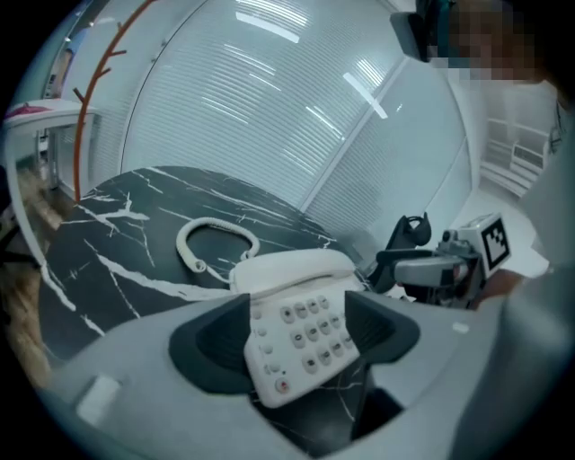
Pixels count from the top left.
The depth of point (261, 123) is 50.6 centimetres.
The difference in camera distance, point (270, 243) minus point (173, 272), is 18.7 centimetres.
Seen from the camera, point (345, 130) lies further off than point (235, 349) by about 50.8 centimetres.
